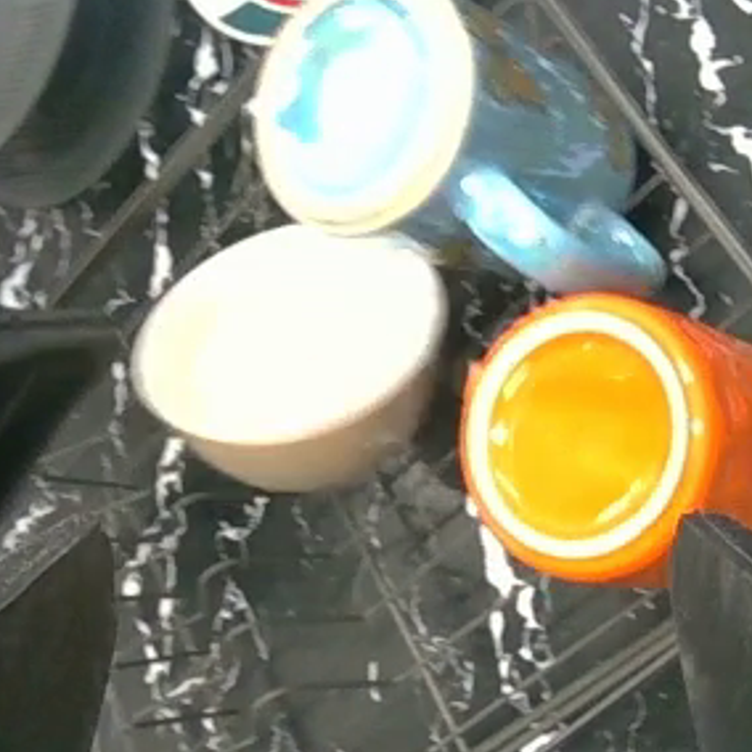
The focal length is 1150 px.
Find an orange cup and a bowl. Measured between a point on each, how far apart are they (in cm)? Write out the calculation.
Orange cup: pixel (636, 427), depth ≈ 32.2 cm
Bowl: pixel (287, 342), depth ≈ 41.9 cm
Difference in the image plane ≈ 11.2 cm
Depth difference = 41.9 − 32.2 = 9.7 cm
Distance = √(difference in the image plane² + depth difference²) = √(11.2² + 9.7²) = 14.8 cm
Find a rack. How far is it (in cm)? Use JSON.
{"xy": [334, 718], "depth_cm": 50.7}
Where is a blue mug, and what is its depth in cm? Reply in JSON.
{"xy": [435, 136], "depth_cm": 33.2}
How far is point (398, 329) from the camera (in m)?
0.401
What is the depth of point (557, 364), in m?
0.335
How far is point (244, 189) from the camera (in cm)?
57.2
